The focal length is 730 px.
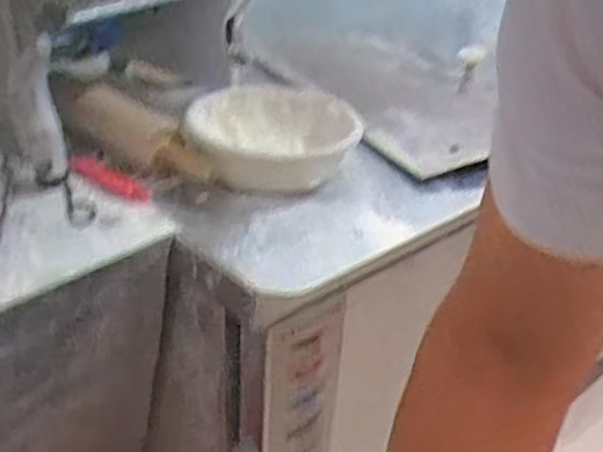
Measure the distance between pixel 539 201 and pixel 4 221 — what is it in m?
0.569

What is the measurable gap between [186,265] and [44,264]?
13.9 cm

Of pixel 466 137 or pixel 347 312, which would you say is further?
pixel 466 137

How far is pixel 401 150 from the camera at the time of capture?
89.7cm

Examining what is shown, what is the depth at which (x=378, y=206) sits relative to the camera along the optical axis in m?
0.813

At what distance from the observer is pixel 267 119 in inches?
36.30

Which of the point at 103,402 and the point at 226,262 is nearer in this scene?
the point at 226,262

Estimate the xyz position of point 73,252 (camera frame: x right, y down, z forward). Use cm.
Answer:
(-22.2, 2.5, 70.9)

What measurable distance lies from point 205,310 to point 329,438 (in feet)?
0.813

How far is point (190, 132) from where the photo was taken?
866 mm

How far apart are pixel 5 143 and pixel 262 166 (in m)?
0.263

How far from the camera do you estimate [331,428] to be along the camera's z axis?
893 mm

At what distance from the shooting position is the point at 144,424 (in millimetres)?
977

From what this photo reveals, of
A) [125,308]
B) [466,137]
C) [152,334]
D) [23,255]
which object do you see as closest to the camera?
[23,255]

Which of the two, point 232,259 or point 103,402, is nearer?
point 232,259

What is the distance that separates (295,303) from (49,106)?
1.020 ft

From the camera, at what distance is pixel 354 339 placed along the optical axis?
844 millimetres

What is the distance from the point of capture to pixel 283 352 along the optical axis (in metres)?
0.754

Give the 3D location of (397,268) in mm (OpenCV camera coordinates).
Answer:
(109, 48, 828)

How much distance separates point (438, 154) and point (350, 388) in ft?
1.010

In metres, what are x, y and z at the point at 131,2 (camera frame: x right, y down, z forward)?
(-0.189, -0.249, 0.814)

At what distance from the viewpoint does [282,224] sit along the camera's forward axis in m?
0.769

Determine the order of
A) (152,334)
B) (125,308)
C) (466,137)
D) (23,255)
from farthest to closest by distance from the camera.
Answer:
(466,137) → (152,334) → (125,308) → (23,255)
